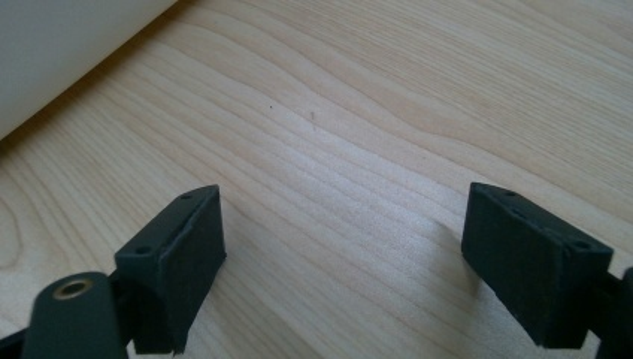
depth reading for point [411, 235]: 110 millimeters
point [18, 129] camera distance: 130 millimeters
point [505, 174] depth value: 121 millimeters
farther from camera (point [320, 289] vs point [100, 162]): Point [100, 162]
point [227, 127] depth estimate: 131 millimeters
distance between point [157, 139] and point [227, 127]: 28 millimeters
